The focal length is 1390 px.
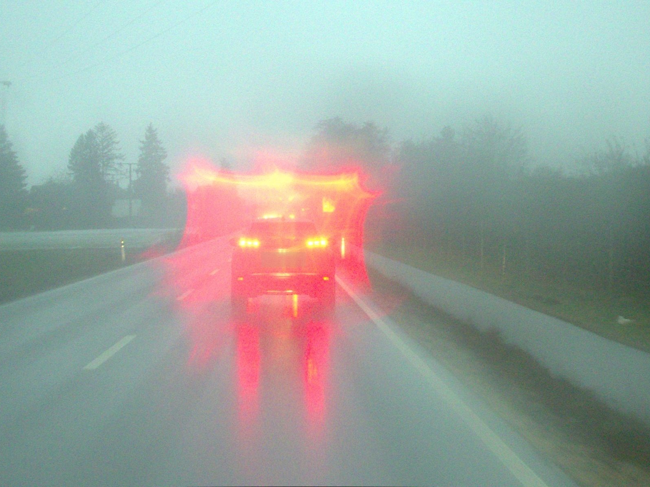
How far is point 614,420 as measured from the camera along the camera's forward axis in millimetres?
11745

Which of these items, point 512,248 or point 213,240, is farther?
point 512,248

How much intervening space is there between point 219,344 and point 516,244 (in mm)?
26222

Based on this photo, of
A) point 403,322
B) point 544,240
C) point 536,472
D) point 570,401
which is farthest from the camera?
point 544,240

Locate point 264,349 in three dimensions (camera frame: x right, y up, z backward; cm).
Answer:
(-97, -168, -2222)

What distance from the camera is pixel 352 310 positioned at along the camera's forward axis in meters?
22.3

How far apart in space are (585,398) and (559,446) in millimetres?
3108

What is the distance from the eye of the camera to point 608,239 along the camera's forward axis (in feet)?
118

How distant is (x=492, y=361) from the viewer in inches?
643

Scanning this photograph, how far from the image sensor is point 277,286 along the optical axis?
2225 cm

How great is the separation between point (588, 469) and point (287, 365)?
523 inches

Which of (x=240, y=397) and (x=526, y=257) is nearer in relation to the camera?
(x=240, y=397)

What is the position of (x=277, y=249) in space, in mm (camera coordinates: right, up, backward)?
(-754, -97, -22145)

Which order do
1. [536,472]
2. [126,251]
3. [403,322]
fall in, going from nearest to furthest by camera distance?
[536,472] < [403,322] < [126,251]

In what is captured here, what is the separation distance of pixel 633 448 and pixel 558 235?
115ft

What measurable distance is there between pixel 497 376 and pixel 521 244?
32886mm

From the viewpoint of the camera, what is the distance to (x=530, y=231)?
4709 cm

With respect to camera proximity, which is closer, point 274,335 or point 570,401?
point 570,401

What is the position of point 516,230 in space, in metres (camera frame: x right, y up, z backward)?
(6.47, 0.43, -47.09)

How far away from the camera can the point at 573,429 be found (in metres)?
11.3

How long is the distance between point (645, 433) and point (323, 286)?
11.8 meters

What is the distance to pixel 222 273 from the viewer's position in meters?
22.2

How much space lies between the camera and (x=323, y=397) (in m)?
22.1
